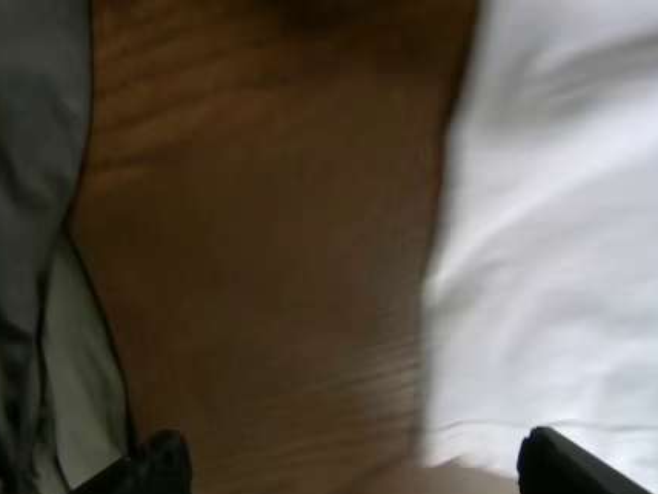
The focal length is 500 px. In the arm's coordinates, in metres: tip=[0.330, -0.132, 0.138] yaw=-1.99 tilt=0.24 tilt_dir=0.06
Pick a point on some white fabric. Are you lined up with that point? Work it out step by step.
White fabric: pixel (634, 293)
Going straight down, the gripper lands at: (389, 272)
Error right in the picture ≈ 0.112 m
Error up in the picture ≈ -0.006 m
Picture right, in the arm's axes = (cos(yaw), sin(yaw)) = (cos(-1.99), sin(-1.99)) = (-0.407, -0.913)
Picture up, in the arm's axes = (-sin(yaw), cos(yaw)) = (0.913, -0.407)
Move = error right · picture right + error up · picture up = 0.112 · (-0.407, -0.913) + (-0.006) · (0.913, -0.407) = (-0.051, -0.100) m
Goal = tip + move = (0.330, -0.132) + (-0.051, -0.100) = (0.279, -0.232) m
Length of the move = √((-0.051)² + (-0.100)²) = 0.112 m
Lined up (within 0.02 m)? 0.112 ≥ 0.02, so no
